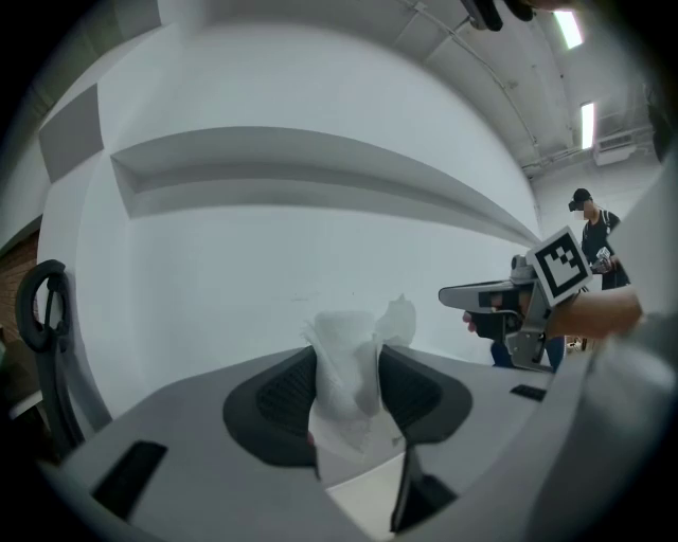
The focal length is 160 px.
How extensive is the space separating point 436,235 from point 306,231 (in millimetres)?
612

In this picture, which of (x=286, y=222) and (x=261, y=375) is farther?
(x=286, y=222)

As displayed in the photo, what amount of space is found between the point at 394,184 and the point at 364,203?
19.7 centimetres

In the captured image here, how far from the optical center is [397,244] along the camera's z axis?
1.970 ft

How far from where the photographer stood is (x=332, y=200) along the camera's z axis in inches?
20.15

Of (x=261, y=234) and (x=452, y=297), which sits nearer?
(x=452, y=297)

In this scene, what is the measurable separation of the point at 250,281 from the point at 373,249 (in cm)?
41.0

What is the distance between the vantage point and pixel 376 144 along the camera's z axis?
0.39 metres

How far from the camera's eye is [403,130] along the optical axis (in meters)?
0.44

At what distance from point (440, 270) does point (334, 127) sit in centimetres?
71.2

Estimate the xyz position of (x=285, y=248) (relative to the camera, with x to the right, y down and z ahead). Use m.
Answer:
(-0.163, -0.065, 0.452)

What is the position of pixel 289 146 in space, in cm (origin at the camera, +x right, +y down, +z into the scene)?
(-14.5, -34.9, 37.3)

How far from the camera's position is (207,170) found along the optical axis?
36.5 centimetres

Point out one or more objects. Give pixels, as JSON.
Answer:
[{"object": "crumpled white tissue", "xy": [346, 342]}]

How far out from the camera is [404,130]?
0.44 m

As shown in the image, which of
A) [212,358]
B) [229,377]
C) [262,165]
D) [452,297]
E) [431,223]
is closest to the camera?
[229,377]

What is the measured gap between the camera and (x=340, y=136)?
35.4 centimetres

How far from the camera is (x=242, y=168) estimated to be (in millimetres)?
407
